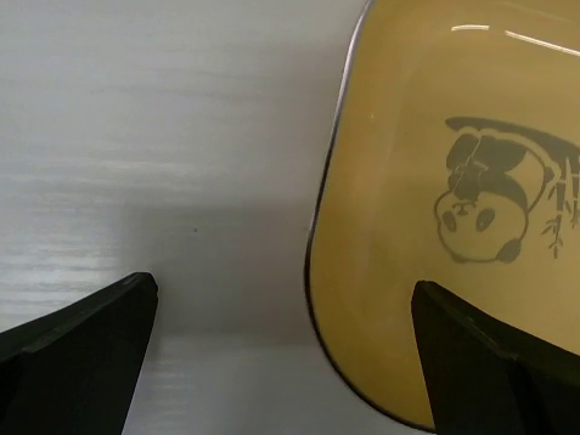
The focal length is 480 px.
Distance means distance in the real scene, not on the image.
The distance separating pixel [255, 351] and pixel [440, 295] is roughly 6.5 cm.
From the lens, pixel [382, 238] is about 15.9 cm away.
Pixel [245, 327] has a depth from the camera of 15.6 cm.
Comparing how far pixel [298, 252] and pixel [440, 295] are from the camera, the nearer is pixel [440, 295].
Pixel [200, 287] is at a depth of 15.4 cm.
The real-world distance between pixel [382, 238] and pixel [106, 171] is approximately 9.1 cm.
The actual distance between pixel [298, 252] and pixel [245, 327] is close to 3.0 cm.
